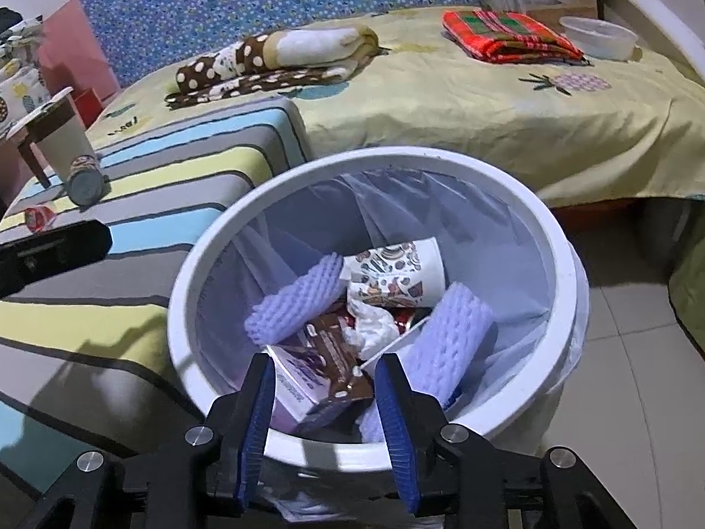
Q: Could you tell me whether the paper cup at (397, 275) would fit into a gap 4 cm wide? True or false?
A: False.
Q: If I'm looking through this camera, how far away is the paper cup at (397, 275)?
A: 28.8 cm.
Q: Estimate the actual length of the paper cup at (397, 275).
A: 7.9 cm.
